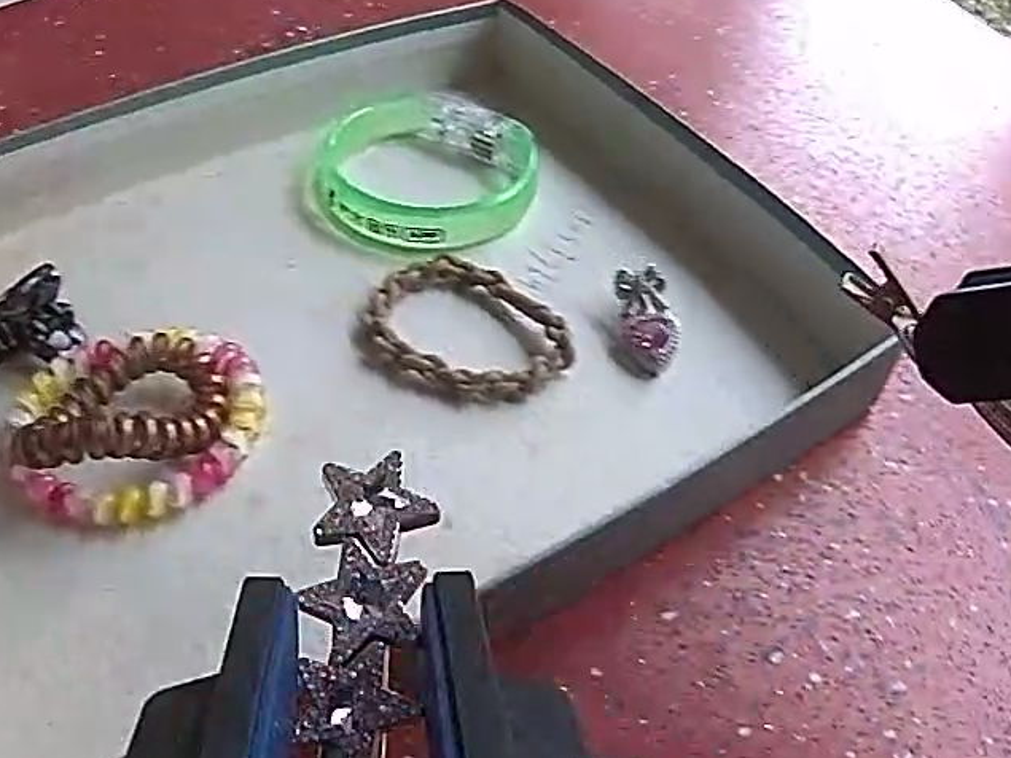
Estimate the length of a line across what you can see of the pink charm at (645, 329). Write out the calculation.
Physical span ≈ 3.3 cm
Edges: (645, 268), (645, 378)
Apparent span = 378 − 268 = 110 px
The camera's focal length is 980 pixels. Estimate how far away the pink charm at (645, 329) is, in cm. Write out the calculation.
Depth = focal length × physical span ÷ apparent span = 980 × 3.3 ÷ 110 = 29.4 cm
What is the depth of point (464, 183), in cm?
34.1
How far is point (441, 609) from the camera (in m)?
0.114
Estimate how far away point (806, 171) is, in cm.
35.8
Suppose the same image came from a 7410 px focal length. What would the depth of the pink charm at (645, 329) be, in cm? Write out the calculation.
Depth = focal length × physical span ÷ apparent span = 7410 × 3.3 ÷ 110 = 222.3 cm
